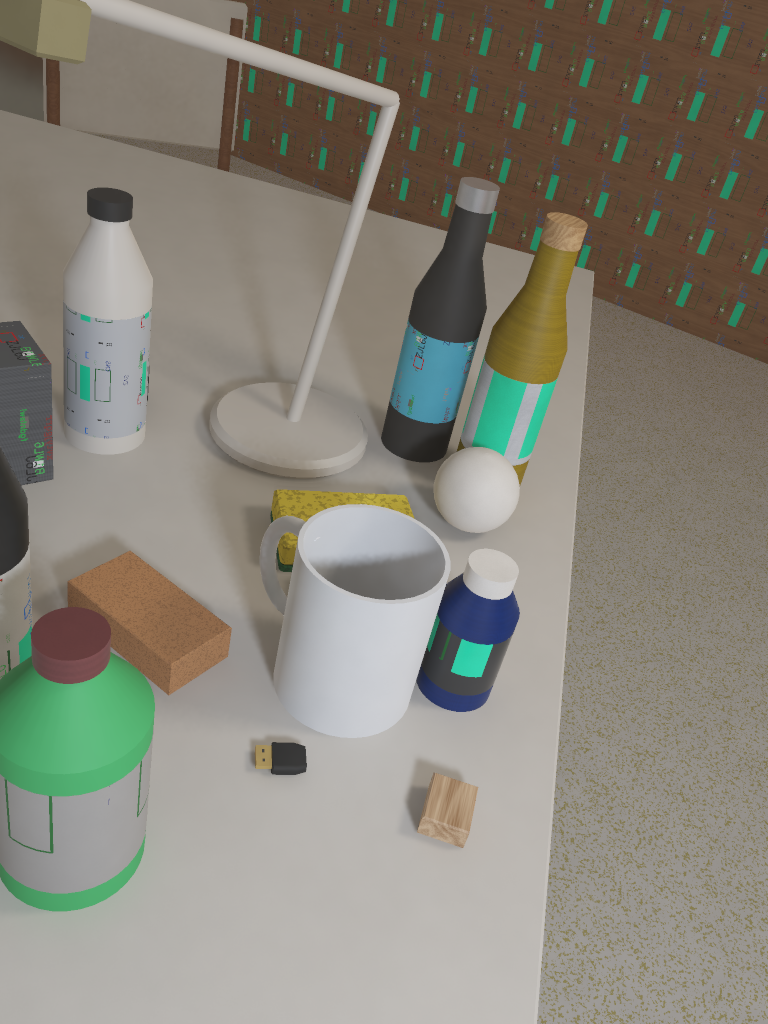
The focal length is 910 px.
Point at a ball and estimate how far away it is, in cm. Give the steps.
Location: (476, 489)
Edge pixels: (434, 490), (519, 490)
Size in pixels = 519 - 434 = 85 px
Real size ~ 6.4 cm
Distance = focal length * real size / size in pixels = 910 * 6.4 / 85 = 68.5 cm
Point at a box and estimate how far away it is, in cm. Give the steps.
Location: (152, 621)
Edge pixels: (91, 570), (208, 669)
Size in pixels = sqrt((208 - 91)**2 + (669 - 570)**2) = 153 px
Real size ~ 9.7 cm
Distance = focal length * real size / size in pixels = 910 * 9.7 / 153 = 57.7 cm
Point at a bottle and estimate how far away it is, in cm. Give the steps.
Location: (471, 633)
Edge pixels: (448, 709), (498, 551)
Size in pixels = sqrt((498 - 448)**2 + (709 - 551)**2) = 166 px
Real size ~ 10.5 cm
Distance = focal length * real size / size in pixels = 910 * 10.5 / 166 = 57.6 cm
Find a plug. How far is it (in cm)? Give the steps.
Location: (281, 758)
Edge pixels: (255, 758), (305, 758)
Size in pixels = 305 - 255 = 50 px
Real size ~ 2.7 cm
Distance = focal length * real size / size in pixels = 910 * 2.7 / 50 = 49.1 cm
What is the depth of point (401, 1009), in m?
0.41
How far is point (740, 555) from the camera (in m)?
2.17
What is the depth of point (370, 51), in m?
3.44
